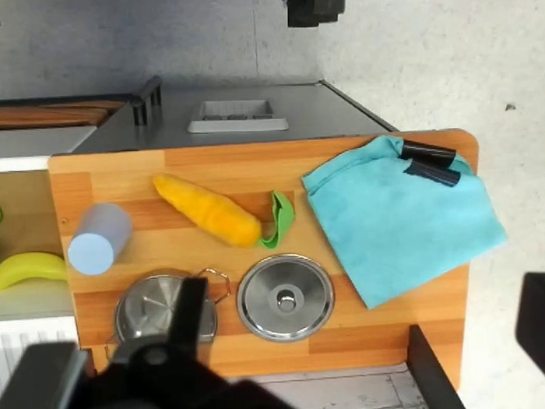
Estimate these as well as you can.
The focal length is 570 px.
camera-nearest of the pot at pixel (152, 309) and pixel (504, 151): pot at pixel (152, 309)
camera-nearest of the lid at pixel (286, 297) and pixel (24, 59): lid at pixel (286, 297)
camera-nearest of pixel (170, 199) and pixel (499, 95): pixel (170, 199)
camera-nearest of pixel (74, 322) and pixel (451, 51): pixel (74, 322)
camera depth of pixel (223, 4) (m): 1.02
